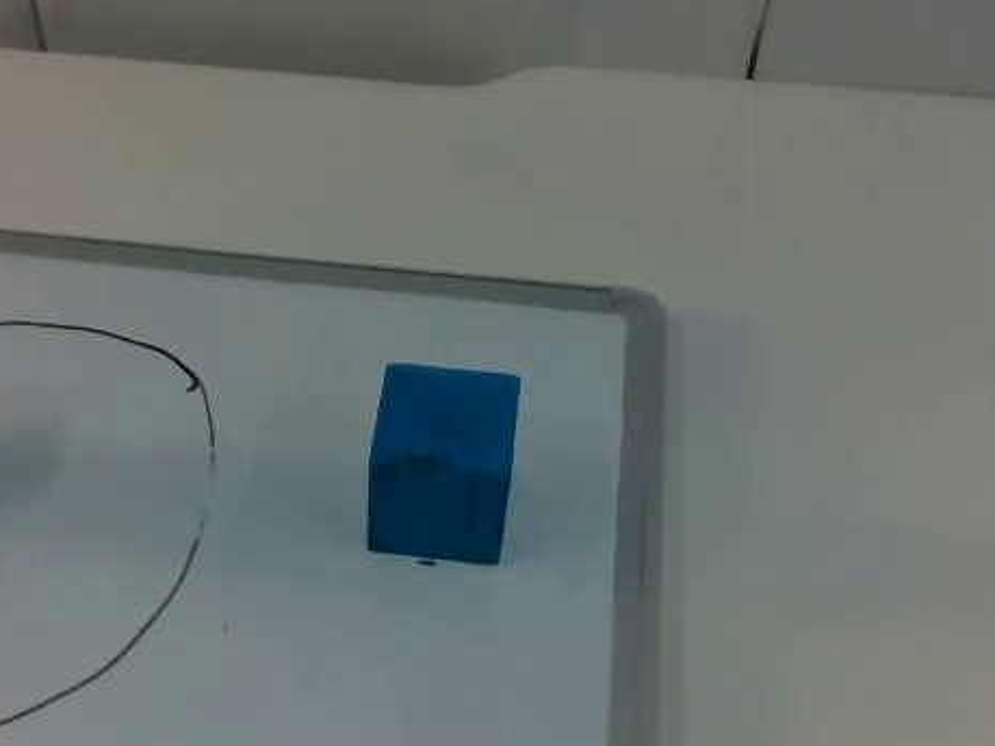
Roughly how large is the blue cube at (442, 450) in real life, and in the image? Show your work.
Real size ≈ 7.1 cm
Opposite edges: (430, 562), (451, 368)
Size in the image = √((451 - 430)² + (562 - 368)²) = 195 px
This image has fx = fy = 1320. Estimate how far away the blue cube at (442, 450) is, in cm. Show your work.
Depth = focal length × real size / size in the image = 1320 × 7.1 / 195 = 48.1 cm
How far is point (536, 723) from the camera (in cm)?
43.7
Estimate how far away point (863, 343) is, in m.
0.57
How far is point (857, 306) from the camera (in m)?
0.59
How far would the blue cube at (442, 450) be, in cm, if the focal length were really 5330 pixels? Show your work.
Depth = focal length × real size / size in the image = 5330 × 7.1 / 195 = 194.1 cm
